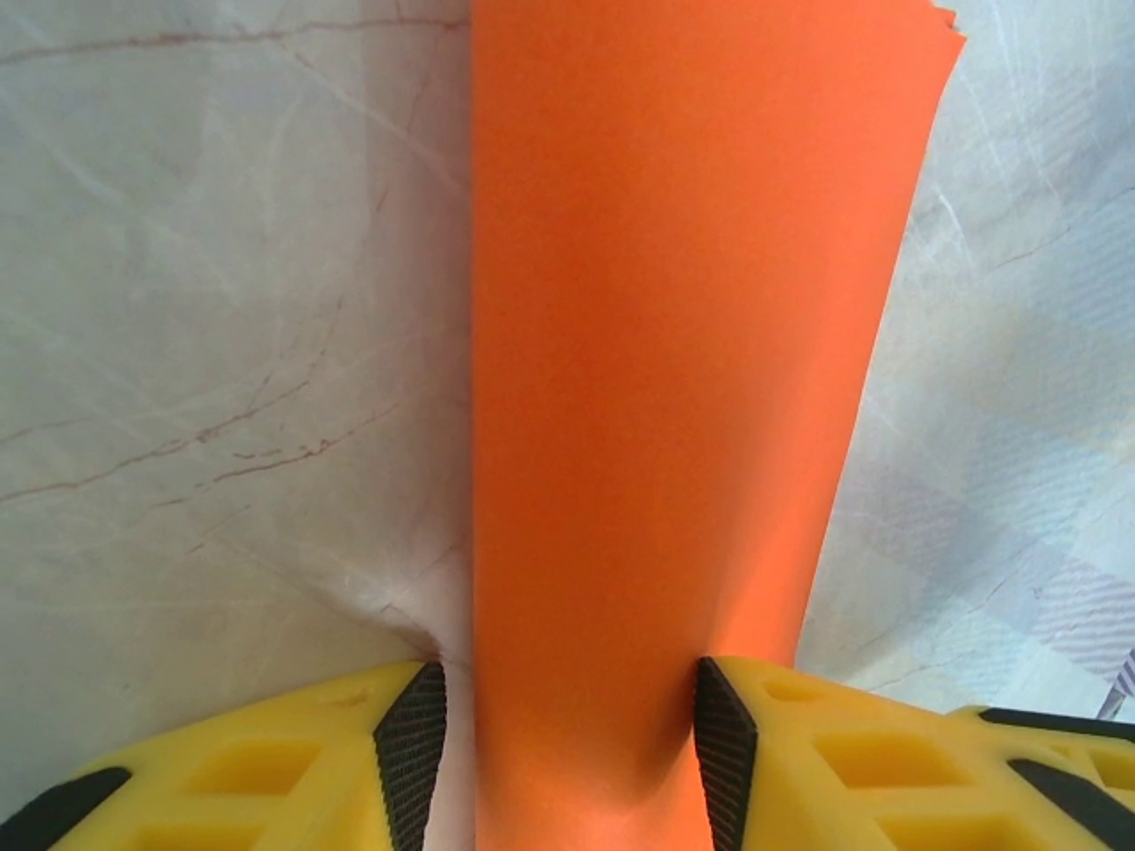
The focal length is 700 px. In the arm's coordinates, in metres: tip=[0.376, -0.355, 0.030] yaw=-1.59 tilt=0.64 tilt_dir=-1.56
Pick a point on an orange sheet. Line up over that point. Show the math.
Orange sheet: pixel (696, 167)
Going straight down, the gripper lands at: (563, 691)
Offset right in the picture ≈ 0.019 m
Offset up in the picture ≈ 0.064 m
Picture right, in the arm's axes = (cos(yaw), sin(yaw)) = (cos(-1.59), sin(-1.59)) = (-0.019, -1.000)
Picture up, in the arm's axes = (-sin(yaw), cos(yaw)) = (1.000, -0.019)
Move = offset right × picture right + offset up × picture up = 0.019 × (-0.019, -1.000) + 0.064 × (1.000, -0.019) = (0.064, -0.020) m
Target = tip + move = (0.376, -0.355) + (0.064, -0.020) = (0.440, -0.375) m
Distance to move = √(0.064² + (-0.020)²) = 0.067 m
Lined up to begin with (within 0.02 m)? 0.067 ≥ 0.02, so no
